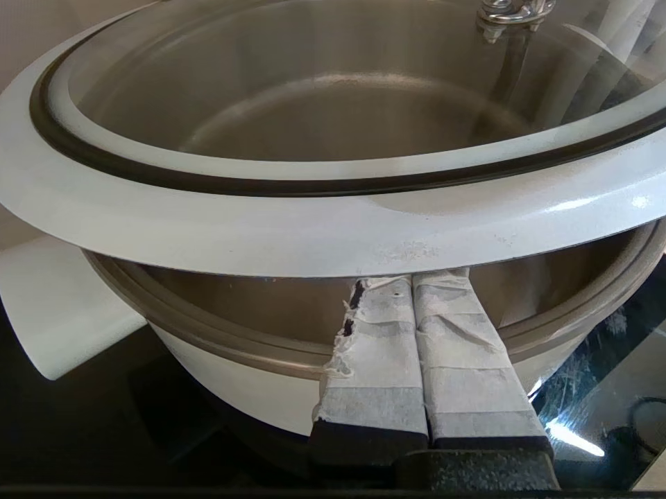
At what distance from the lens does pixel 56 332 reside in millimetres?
196

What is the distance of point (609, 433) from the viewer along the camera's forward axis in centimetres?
23.9

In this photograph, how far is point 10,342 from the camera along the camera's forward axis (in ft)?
1.000

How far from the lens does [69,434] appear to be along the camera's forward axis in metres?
0.263

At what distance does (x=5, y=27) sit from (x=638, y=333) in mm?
468

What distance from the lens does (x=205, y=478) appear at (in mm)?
242

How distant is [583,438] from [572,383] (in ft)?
0.106

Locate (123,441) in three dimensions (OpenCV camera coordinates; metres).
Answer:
(-0.116, 0.108, 0.258)

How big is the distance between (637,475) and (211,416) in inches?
9.28

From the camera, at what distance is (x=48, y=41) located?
0.338 metres

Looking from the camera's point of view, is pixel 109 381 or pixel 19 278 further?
pixel 109 381

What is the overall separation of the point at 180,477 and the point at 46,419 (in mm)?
91

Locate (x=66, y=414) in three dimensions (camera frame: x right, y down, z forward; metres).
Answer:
(-0.153, 0.096, 0.270)

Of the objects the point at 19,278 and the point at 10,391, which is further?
the point at 10,391

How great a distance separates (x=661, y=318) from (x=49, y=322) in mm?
346

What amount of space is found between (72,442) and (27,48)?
27.0 centimetres

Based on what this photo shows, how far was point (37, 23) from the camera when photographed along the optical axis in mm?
330

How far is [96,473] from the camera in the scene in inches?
9.82

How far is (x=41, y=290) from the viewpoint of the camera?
20.3cm

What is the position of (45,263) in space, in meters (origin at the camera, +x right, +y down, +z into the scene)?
(-0.128, 0.006, 0.211)
